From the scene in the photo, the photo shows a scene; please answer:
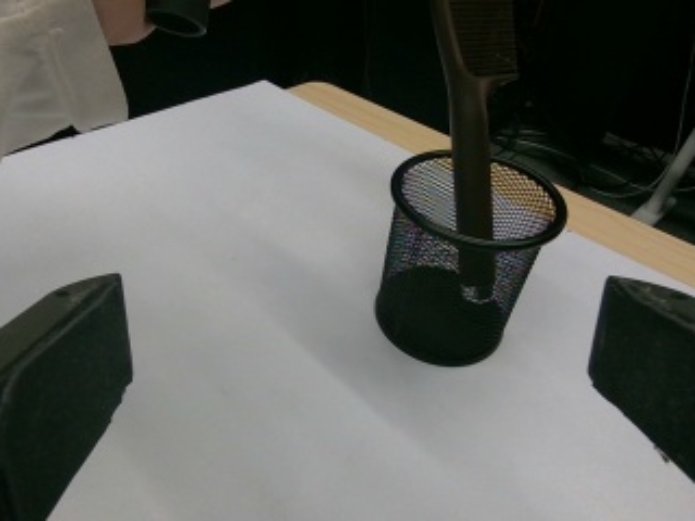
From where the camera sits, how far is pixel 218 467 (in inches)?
8.97

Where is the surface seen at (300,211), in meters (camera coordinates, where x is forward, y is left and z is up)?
(0.390, 0.039, 0.041)

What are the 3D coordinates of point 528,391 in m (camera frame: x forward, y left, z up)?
(0.279, -0.104, -0.076)

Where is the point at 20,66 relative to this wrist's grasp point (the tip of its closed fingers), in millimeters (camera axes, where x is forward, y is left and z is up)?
(23, 100, 65)

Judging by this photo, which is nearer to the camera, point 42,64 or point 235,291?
point 42,64

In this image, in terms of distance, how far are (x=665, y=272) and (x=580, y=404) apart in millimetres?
194

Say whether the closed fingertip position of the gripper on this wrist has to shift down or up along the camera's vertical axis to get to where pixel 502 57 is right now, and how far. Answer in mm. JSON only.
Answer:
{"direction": "up", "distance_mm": 105}

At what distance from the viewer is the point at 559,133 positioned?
1745 mm

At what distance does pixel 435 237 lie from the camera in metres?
0.228

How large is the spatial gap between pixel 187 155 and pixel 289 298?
21.2 centimetres

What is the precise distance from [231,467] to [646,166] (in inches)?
77.12

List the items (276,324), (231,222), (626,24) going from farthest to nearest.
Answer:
(626,24) > (231,222) > (276,324)

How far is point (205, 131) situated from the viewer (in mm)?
479

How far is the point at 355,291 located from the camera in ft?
1.073

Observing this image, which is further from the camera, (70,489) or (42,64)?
(70,489)

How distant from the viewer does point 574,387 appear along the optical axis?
284 mm

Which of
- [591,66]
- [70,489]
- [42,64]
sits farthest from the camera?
[591,66]

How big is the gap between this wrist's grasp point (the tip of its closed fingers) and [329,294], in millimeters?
212

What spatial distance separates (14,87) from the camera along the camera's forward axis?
0.452ft

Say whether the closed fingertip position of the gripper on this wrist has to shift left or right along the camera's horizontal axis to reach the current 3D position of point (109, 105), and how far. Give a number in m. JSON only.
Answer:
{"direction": "left", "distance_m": 0.084}

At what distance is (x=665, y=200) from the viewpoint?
4.961 feet

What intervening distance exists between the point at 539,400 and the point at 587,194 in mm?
1582

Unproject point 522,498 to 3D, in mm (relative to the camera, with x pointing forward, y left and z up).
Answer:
(232, -84, -115)

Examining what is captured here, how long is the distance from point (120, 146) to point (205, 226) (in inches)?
6.25

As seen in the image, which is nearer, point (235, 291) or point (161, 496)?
point (161, 496)

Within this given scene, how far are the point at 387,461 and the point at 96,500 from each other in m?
0.140

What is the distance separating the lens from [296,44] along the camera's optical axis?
1288 mm
